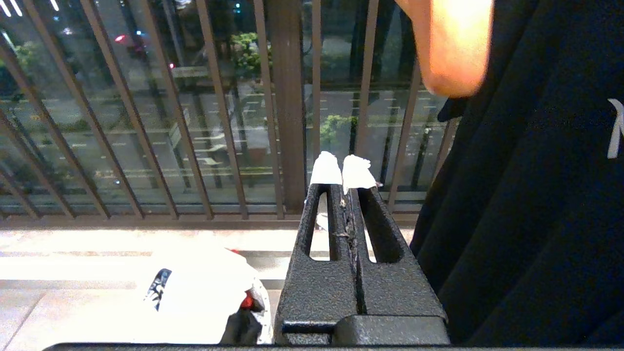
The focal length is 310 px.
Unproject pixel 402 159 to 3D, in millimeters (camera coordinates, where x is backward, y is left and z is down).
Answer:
(-1002, -282, -60)

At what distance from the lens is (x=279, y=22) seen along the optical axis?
0.716 m

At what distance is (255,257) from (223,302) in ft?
1.001

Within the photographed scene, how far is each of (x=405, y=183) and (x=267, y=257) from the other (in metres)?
0.561

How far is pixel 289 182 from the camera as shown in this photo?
1.062 m

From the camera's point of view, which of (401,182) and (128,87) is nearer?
(128,87)

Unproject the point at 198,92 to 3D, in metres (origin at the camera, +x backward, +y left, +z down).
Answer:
(-0.850, 0.313, -0.230)

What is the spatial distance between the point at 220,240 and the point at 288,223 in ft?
0.846

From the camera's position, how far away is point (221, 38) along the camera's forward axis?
747 millimetres

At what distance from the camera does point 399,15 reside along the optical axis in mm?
714

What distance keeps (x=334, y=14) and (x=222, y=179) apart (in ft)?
2.103

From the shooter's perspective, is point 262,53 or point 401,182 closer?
point 262,53

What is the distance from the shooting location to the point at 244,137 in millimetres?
956

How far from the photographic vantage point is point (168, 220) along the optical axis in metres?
1.175

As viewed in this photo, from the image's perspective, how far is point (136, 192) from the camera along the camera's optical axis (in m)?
1.125

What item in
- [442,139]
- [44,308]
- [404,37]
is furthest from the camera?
[44,308]

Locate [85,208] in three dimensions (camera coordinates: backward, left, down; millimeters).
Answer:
(-1183, 862, 114)

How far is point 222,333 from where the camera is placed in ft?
2.575

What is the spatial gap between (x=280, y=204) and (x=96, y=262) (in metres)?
0.820

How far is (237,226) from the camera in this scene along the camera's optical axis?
1.184m

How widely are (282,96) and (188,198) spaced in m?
0.561

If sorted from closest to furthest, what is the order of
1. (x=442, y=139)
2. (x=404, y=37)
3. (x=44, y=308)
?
(x=404, y=37) → (x=442, y=139) → (x=44, y=308)

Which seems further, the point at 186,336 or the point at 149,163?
the point at 149,163
